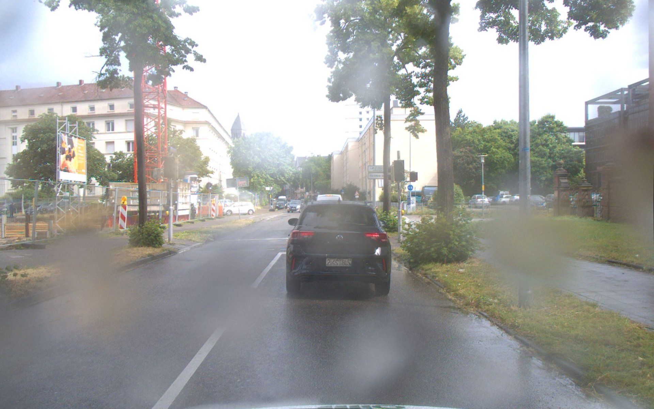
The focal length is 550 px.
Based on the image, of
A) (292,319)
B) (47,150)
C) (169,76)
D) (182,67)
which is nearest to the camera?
(292,319)

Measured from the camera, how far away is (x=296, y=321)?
8493mm

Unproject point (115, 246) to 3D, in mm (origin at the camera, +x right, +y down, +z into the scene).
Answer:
(-7094, 1421, 18007)

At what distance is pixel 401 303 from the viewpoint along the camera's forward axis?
855 cm

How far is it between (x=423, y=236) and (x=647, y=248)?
550cm

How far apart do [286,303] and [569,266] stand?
20.7 feet

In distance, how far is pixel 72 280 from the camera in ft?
34.7

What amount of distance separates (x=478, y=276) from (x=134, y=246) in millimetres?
11101

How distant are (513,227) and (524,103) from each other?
16373 millimetres

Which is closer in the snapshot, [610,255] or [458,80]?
[610,255]

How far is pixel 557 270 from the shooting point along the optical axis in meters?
11.3

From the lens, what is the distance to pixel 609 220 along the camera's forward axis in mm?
23820

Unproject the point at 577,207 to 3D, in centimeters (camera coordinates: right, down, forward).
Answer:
(1435, 32, 3222)

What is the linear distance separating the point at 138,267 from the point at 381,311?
7.97 metres

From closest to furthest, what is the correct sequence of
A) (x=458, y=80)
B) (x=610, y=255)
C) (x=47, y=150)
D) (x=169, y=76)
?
(x=610, y=255) → (x=169, y=76) → (x=458, y=80) → (x=47, y=150)

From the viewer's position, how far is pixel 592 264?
38.7 ft

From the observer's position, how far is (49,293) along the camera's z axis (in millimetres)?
9433

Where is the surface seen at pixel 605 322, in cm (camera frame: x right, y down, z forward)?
(328, 138, 660)

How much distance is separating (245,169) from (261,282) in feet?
230

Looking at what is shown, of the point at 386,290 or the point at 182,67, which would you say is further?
the point at 182,67

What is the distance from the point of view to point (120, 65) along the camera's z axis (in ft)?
50.9

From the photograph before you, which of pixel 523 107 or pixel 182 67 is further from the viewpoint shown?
pixel 182 67

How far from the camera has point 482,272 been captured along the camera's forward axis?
1088 cm
